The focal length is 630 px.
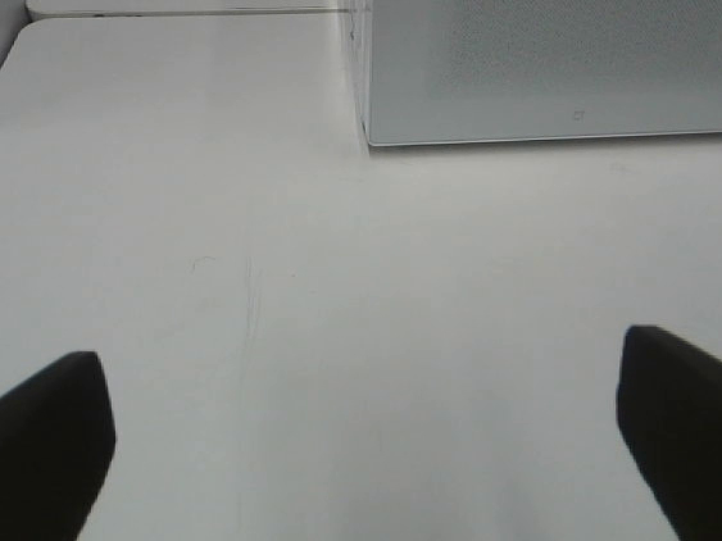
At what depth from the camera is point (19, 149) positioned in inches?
21.58

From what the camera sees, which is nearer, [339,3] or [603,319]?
[603,319]

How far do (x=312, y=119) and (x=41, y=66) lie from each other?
282 millimetres

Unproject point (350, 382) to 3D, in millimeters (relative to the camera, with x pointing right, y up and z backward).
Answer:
(-7, -72, -415)

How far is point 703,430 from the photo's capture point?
0.10 meters

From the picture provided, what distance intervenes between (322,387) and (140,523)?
4.96 inches

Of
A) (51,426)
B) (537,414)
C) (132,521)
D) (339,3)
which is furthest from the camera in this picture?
(339,3)

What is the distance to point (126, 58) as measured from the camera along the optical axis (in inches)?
25.07

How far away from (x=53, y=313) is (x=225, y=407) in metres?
0.14

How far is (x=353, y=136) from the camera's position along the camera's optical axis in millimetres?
567

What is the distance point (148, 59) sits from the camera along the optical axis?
636mm

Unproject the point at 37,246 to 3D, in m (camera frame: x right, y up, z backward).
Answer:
(-0.243, 0.018, -0.482)

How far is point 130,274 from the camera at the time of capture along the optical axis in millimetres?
467

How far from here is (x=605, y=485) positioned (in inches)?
14.86

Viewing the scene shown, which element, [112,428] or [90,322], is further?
[90,322]

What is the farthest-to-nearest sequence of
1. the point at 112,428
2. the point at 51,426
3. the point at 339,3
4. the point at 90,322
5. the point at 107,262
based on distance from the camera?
the point at 339,3, the point at 107,262, the point at 90,322, the point at 112,428, the point at 51,426

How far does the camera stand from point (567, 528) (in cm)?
36.2

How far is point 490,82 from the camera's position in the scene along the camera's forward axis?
1.622 ft

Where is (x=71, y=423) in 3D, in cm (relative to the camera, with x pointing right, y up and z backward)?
(-4.8, -2.5, -10.8)

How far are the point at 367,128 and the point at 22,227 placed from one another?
0.921ft

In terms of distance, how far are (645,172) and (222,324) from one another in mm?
376

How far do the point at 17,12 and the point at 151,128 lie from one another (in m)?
0.26

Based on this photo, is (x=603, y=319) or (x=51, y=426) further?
(x=603, y=319)
